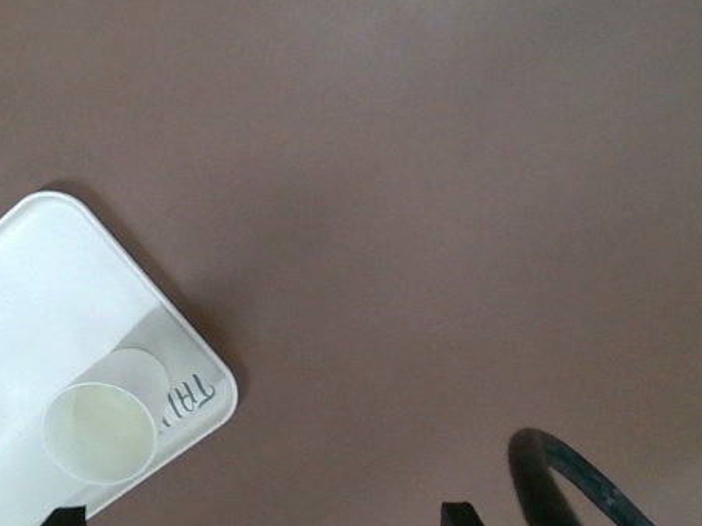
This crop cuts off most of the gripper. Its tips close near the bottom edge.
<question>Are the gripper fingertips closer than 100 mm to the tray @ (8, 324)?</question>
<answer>Nope.</answer>
